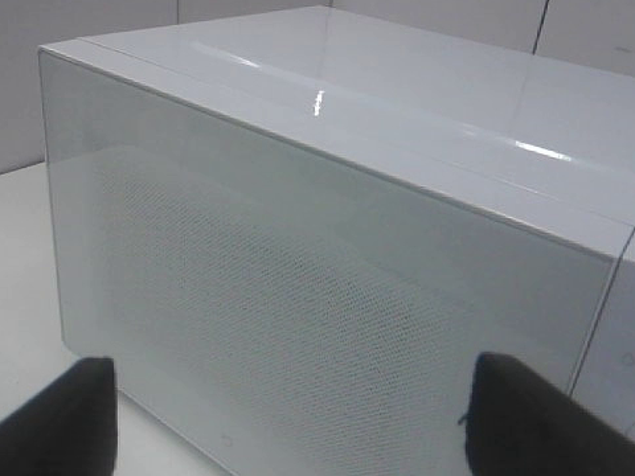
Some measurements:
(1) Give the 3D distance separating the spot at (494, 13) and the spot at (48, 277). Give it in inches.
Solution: 28.9 in.
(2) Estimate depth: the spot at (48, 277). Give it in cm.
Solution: 61.5 cm.
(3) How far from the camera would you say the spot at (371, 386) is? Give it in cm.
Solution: 32.3 cm.
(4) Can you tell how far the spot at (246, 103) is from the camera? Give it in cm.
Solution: 33.2 cm.
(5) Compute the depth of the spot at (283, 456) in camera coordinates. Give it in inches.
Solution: 15.2 in.
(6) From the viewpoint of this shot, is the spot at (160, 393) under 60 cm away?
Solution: Yes.
